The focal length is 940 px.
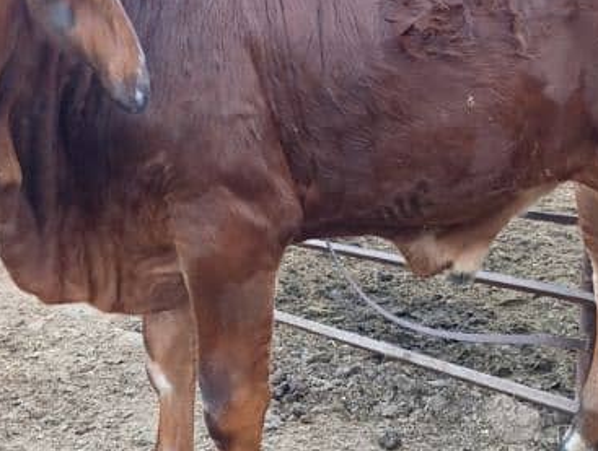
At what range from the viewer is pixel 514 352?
12.4 feet

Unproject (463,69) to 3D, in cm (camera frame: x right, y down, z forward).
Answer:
(40, -38, 228)

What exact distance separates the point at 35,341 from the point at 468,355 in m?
1.85

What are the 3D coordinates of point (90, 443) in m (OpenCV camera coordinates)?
(-0.73, 0.76, 3.28)

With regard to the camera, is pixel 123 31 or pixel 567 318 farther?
pixel 567 318

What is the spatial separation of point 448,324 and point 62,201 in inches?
86.6

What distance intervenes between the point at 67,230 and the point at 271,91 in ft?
2.03

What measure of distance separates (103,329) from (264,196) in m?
2.17

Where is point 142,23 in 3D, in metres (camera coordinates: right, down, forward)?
(-0.36, -0.47, 2.18)

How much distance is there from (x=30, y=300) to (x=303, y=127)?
2718mm

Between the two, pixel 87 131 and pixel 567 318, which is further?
pixel 567 318

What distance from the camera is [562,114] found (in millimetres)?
2391

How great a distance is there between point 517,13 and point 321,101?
523 mm

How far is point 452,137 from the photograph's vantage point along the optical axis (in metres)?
2.31

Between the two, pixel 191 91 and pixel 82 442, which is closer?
pixel 191 91

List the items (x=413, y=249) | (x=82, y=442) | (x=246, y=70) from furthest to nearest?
(x=82, y=442)
(x=413, y=249)
(x=246, y=70)

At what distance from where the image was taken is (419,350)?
12.6 feet

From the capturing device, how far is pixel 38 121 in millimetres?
2221

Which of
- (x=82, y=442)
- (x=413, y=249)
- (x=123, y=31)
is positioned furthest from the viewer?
(x=82, y=442)

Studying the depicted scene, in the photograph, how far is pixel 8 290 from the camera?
4673mm

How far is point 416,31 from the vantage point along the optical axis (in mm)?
2244

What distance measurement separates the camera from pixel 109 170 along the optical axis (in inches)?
87.3

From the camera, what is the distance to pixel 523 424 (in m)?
3.27
